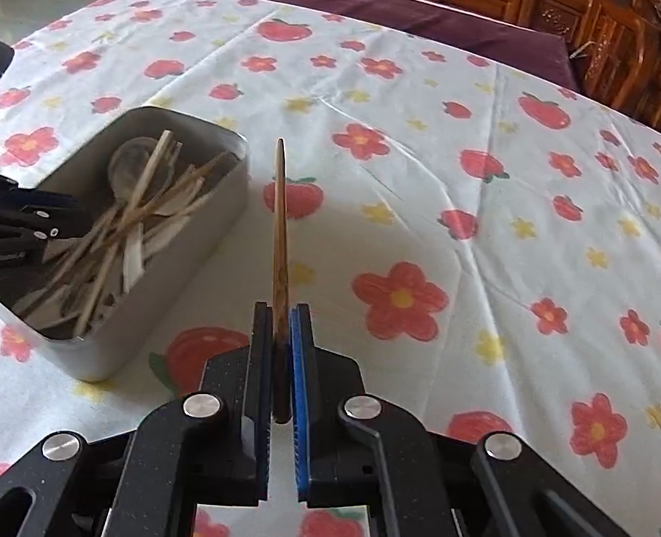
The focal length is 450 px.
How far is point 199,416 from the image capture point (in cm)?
7.8

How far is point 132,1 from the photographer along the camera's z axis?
628 mm

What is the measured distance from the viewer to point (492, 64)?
1.965 ft

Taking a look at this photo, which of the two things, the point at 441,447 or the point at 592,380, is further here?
the point at 592,380

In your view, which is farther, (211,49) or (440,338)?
(211,49)

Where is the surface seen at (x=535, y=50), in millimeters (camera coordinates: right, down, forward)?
(523, -512, 934)

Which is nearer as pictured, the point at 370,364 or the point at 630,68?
the point at 370,364

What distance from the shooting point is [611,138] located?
1.704 ft

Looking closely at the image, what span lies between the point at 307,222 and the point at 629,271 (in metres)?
0.314

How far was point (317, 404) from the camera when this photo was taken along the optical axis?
86 mm

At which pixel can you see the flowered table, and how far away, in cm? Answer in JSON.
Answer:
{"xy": [503, 227], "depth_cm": 38.1}

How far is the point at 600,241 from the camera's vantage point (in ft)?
1.272

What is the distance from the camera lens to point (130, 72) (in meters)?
0.471

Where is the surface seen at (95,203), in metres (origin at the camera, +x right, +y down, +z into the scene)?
(-0.192, -0.049, 0.331)

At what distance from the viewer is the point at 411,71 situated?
1.786ft

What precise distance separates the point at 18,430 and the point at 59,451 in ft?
0.726

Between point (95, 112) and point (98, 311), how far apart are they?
0.264 m

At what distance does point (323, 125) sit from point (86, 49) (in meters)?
0.375
